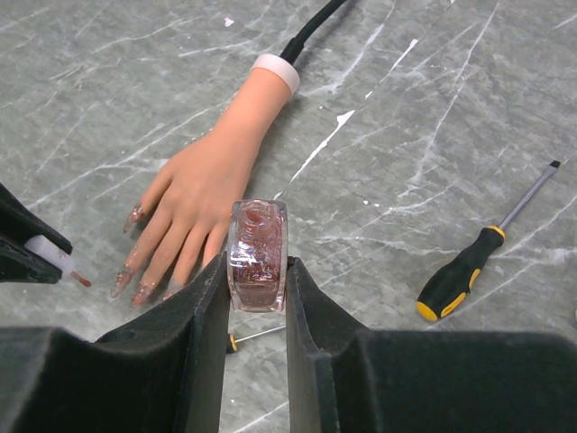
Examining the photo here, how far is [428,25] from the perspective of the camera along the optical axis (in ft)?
1.407

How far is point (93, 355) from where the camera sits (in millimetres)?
39

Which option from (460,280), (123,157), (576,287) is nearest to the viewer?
(460,280)

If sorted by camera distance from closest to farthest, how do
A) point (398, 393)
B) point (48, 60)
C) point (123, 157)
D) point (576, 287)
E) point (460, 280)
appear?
point (398, 393) < point (460, 280) < point (576, 287) < point (123, 157) < point (48, 60)

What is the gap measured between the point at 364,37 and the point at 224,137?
200 mm

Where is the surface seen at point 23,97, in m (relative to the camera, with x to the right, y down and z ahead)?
(-0.298, -0.134, 0.425)

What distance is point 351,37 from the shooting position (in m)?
0.429

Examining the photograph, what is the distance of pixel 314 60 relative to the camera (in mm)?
422

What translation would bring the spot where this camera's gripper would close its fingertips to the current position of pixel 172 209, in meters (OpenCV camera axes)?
(-0.095, -0.024, 0.204)

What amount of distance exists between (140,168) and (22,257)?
0.190m

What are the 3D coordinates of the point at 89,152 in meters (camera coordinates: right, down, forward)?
(-0.210, -0.068, 0.403)

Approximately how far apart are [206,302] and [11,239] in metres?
0.203

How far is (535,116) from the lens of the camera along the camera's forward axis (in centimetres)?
39.5

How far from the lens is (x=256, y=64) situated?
1.240 ft

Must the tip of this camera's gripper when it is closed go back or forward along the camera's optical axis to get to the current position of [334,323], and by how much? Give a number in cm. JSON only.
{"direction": "back", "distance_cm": 6.5}

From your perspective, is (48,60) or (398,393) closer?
(398,393)

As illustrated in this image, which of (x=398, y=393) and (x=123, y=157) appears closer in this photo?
(x=398, y=393)

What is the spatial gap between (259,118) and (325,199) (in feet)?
0.326

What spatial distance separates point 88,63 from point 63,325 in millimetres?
287

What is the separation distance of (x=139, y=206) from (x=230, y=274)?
0.268m

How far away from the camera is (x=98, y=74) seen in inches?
16.89

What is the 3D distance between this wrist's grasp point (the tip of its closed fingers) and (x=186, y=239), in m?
0.224

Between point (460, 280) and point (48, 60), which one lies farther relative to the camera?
point (48, 60)

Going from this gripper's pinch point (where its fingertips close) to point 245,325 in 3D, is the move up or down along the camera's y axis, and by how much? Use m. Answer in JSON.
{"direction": "down", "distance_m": 0.079}

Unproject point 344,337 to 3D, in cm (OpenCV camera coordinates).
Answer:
(1.1, 2.3, 7.6)

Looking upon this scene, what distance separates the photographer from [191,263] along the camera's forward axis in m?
0.353

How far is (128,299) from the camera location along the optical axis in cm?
36.0
